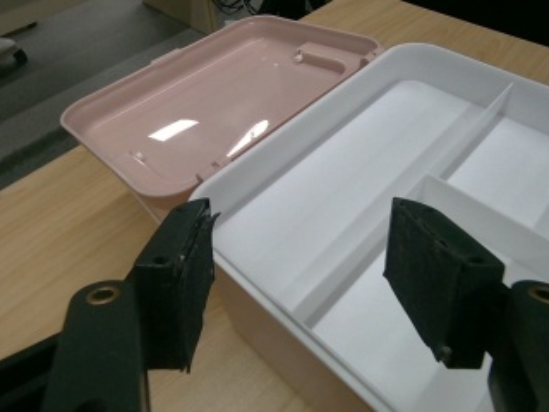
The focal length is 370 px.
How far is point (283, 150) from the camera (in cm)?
22.1
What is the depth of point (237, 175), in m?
0.203
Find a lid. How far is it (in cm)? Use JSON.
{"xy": [167, 124], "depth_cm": 29.0}
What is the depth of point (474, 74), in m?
0.247
